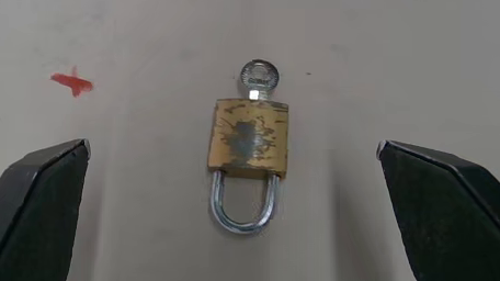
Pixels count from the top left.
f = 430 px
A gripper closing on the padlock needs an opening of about 2.2 cm.
